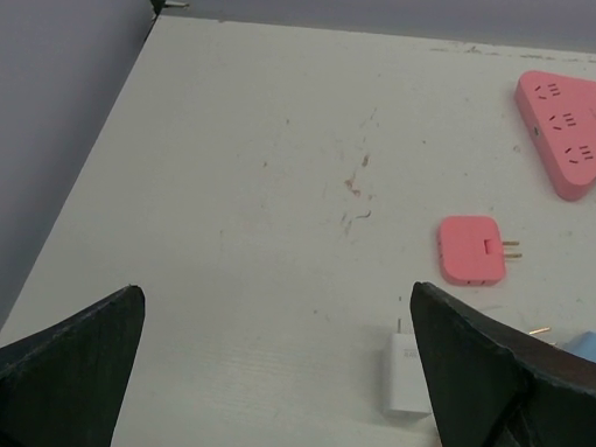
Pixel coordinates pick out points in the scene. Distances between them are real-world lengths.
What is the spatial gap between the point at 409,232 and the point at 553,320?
0.476 feet

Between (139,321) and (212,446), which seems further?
(212,446)

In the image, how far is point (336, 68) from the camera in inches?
21.67

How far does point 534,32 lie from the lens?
56.3cm

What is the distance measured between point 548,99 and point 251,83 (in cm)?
33.1

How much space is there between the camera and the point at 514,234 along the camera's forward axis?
433 millimetres

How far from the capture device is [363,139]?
0.497 metres

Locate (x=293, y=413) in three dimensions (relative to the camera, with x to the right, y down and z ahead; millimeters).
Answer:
(-4, 155, 372)

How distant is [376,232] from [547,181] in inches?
7.35

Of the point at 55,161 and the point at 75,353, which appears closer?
the point at 75,353

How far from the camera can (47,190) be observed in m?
0.496

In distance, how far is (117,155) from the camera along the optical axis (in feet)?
1.670

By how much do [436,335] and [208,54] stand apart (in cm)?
54.0

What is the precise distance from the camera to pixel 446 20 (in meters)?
0.577

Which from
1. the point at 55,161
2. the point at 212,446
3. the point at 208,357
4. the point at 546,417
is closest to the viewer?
the point at 546,417

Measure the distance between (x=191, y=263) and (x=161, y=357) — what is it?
91mm

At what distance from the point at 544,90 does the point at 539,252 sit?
7.06 inches

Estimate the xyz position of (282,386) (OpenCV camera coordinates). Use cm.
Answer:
(-1.3, 13.7, 38.2)

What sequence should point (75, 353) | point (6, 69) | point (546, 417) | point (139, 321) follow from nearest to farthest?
point (546, 417) < point (75, 353) < point (139, 321) < point (6, 69)

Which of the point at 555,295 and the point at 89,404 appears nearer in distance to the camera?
the point at 89,404

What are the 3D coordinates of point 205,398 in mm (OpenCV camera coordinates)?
(-77, 146, 382)

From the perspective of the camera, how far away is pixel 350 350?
0.392 metres

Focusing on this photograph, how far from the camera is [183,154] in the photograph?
503mm
